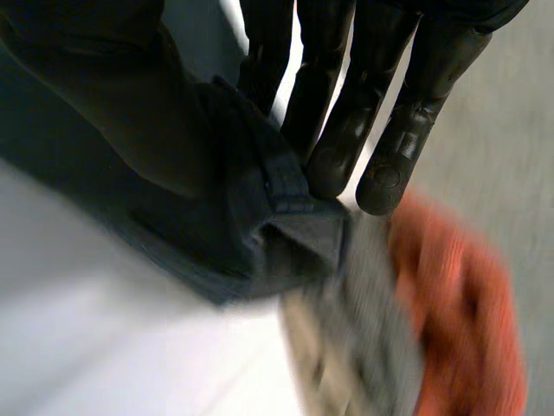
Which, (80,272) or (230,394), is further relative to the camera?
(230,394)

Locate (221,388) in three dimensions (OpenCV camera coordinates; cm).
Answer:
(-3.7, 12.9, 23.8)

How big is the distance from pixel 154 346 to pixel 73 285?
6.1cm

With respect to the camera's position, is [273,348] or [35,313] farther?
[273,348]

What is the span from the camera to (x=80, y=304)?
181 mm

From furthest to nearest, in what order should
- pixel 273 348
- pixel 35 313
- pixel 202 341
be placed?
pixel 273 348 > pixel 202 341 > pixel 35 313

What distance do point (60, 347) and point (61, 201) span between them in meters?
0.075

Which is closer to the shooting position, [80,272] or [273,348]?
[80,272]

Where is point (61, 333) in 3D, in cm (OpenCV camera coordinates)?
(-10.7, 6.5, 17.1)

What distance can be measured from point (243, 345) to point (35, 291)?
14.9cm

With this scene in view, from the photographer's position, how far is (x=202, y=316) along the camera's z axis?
23.9 centimetres

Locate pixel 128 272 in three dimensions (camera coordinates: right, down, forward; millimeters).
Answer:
(-88, 41, 205)

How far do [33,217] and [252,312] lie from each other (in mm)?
167

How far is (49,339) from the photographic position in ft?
0.547

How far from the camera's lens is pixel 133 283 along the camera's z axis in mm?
206

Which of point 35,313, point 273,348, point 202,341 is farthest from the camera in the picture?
point 273,348

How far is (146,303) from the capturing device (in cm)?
21.0

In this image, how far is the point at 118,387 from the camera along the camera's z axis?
18.6 cm

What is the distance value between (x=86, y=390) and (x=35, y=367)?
0.095ft

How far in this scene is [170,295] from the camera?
0.223 m

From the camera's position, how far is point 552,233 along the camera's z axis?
1.799 feet

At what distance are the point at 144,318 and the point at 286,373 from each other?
0.476 feet

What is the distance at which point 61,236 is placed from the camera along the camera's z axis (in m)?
0.181
